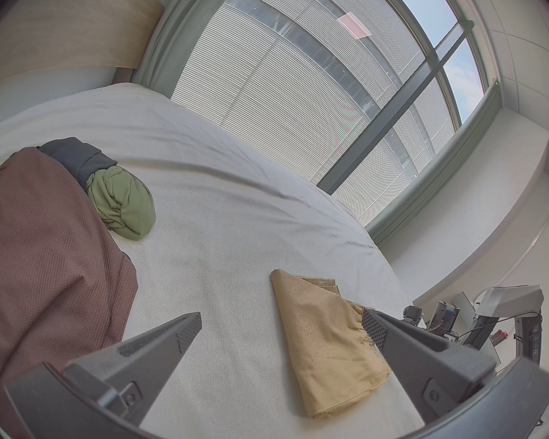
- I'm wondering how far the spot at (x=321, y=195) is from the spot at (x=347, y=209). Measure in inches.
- 18.7 in
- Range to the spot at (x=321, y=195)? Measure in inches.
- 46.6 in
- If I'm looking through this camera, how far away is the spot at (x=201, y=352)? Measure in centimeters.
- 16.4 cm
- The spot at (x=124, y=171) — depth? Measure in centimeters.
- 22.8 cm
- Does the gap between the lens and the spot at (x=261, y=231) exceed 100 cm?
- No
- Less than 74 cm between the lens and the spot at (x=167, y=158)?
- Yes
